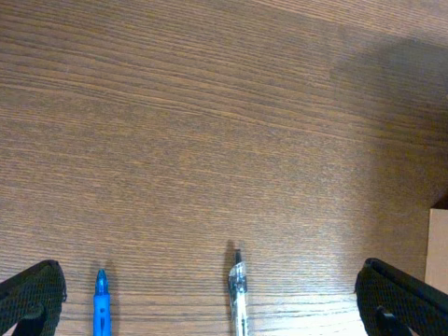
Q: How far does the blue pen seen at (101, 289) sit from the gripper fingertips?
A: Approximately 153mm.
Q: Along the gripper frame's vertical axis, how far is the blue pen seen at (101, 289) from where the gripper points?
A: Down by 100mm.
